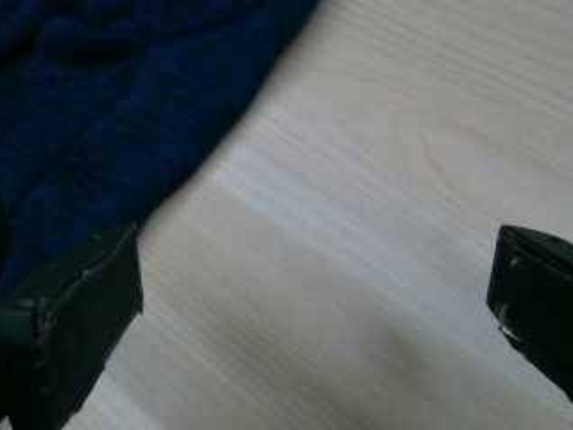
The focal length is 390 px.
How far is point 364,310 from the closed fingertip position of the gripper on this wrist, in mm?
36

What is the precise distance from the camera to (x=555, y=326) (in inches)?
2.91

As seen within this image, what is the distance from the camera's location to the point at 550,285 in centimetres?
7.4

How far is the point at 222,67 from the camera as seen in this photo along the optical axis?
156 mm

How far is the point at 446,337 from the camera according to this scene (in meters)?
0.126

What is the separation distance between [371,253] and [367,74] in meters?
0.084

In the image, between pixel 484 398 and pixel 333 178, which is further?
pixel 333 178

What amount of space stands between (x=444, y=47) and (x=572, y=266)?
140mm

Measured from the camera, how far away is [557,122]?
16.2 centimetres

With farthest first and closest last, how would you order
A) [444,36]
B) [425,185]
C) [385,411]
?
[444,36] → [425,185] → [385,411]

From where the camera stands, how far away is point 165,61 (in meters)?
0.155

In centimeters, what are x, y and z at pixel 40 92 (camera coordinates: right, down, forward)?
(-9.9, -5.0, 15.5)

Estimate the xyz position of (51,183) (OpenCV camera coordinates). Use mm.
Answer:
(-85, -11, 139)

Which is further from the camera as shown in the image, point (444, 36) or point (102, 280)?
point (444, 36)

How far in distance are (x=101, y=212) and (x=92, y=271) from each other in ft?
0.233

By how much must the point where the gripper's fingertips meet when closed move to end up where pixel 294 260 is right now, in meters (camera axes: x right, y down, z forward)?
(-0.004, 0.010, 0.024)

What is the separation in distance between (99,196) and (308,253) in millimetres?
77

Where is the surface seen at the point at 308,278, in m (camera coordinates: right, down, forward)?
(0.008, 0.022, 0.134)

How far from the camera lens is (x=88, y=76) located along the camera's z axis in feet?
0.517

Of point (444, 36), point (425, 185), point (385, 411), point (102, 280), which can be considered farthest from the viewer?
point (444, 36)

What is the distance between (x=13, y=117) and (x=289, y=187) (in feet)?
0.365

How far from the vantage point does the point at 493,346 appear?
125mm

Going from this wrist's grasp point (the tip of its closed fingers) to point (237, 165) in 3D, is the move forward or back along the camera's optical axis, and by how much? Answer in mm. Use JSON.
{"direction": "forward", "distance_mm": 40}

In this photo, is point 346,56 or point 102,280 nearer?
point 102,280

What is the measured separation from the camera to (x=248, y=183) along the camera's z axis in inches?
5.88

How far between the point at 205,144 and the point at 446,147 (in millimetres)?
96

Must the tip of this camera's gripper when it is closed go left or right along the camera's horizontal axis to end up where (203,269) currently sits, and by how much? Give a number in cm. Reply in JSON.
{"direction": "left", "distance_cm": 3.6}
